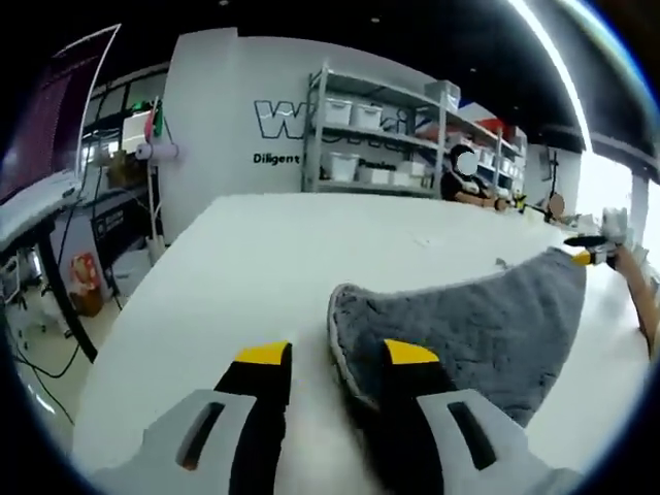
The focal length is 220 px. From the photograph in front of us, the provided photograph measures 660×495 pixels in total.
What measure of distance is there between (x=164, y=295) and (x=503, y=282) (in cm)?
41.8

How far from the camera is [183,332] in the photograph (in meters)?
0.14

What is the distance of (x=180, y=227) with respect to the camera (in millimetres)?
2088

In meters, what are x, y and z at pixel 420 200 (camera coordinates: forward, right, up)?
(0.978, 0.413, 0.224)

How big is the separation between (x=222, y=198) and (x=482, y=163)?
361.3 cm

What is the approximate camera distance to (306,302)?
20.8 centimetres

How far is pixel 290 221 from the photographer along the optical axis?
0.47 meters

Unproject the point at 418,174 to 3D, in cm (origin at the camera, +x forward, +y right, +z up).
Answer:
(234.4, 98.8, 85.2)

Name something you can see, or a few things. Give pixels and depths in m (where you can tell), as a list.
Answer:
- grey towel [485,330]
- white table [268,258]: 0.293 m

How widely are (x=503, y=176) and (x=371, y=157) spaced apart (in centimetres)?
360.2

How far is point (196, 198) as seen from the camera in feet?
6.77

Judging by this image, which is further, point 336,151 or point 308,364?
point 336,151

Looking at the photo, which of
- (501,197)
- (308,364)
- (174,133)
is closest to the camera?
(308,364)

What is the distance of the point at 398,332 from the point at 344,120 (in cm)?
210.7

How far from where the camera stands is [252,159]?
2.20m

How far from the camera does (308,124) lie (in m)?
2.22

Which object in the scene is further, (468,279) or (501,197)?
(501,197)

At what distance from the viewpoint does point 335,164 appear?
2.11 meters
